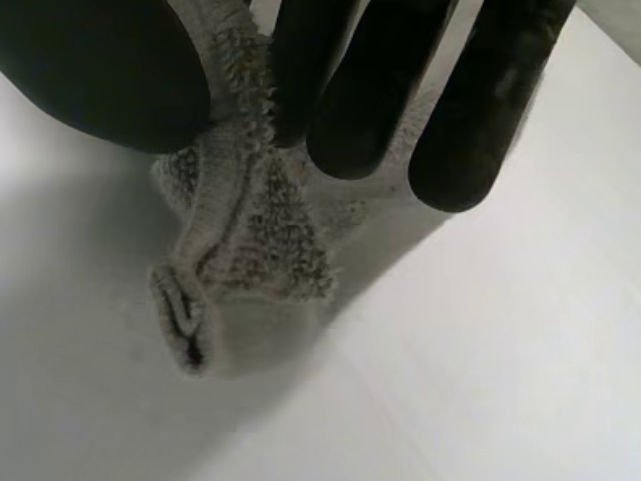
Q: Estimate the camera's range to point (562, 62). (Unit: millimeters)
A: 521 mm.
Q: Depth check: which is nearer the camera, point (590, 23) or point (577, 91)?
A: Point (577, 91).
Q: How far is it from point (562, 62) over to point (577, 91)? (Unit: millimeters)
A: 34 mm.
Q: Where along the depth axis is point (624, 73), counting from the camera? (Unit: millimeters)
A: 571 mm.
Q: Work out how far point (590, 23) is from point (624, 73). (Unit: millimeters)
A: 60 mm.
